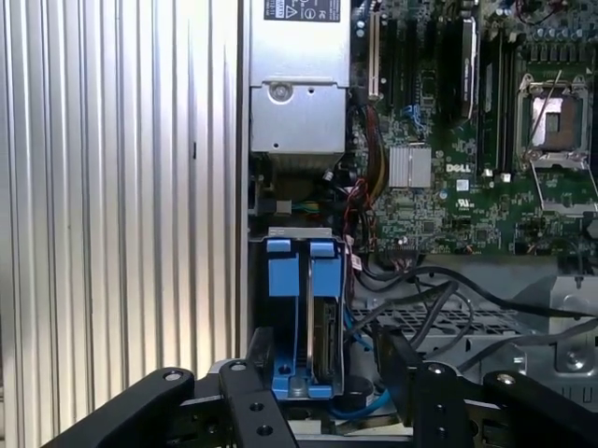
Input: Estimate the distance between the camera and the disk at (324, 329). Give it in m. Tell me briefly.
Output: 0.265 m, roughly.
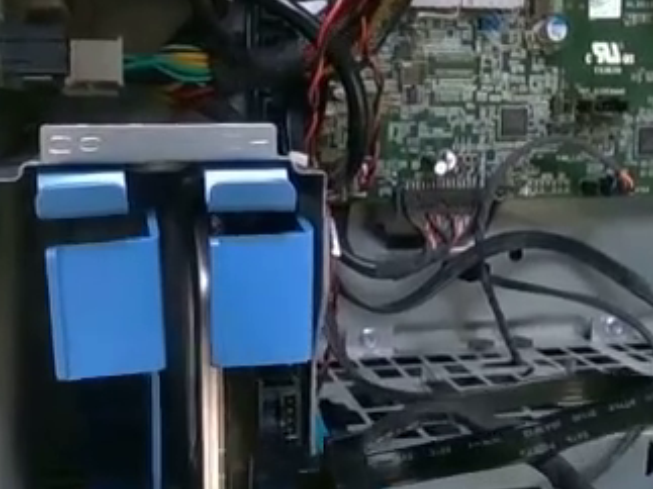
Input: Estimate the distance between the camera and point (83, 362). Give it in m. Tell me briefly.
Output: 0.149 m, roughly.
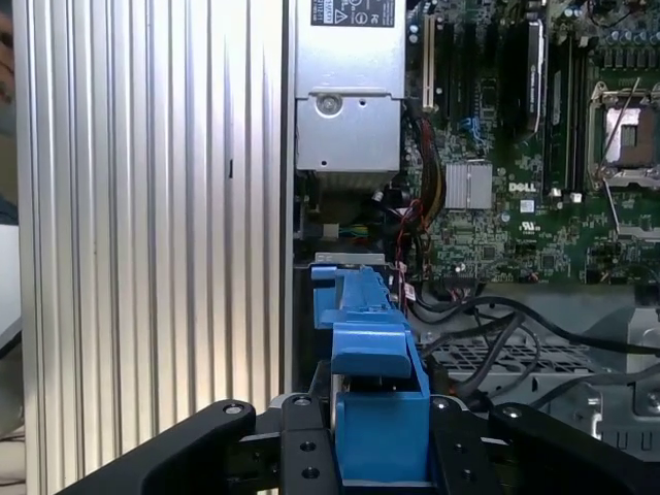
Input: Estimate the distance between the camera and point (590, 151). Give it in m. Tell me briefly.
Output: 0.386 m, roughly.
